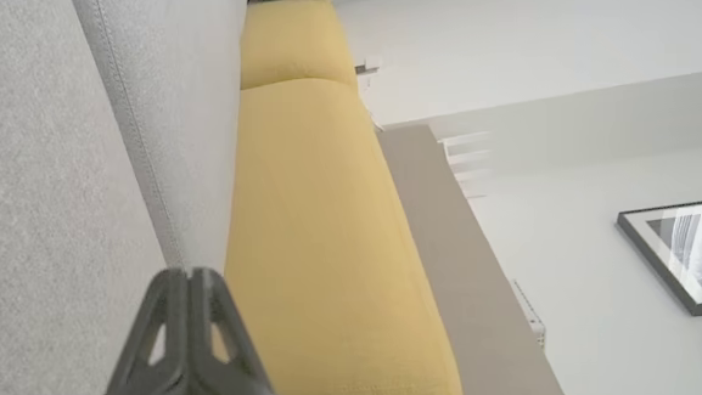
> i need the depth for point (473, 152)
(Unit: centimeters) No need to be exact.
Its depth is about 217 cm.
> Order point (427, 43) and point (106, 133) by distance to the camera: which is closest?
The closer one is point (106, 133).
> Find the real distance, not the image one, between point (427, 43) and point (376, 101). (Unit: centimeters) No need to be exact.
It comes to 54 cm.
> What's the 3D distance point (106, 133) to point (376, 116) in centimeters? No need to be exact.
Roughly 184 cm in a straight line.
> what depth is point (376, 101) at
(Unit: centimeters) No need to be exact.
It's about 230 cm away.
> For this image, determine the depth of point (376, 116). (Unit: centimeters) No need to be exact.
The depth is 220 cm.
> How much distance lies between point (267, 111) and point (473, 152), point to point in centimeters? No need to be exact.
I get 86 cm.
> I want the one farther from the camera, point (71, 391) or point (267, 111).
Point (267, 111) is farther.
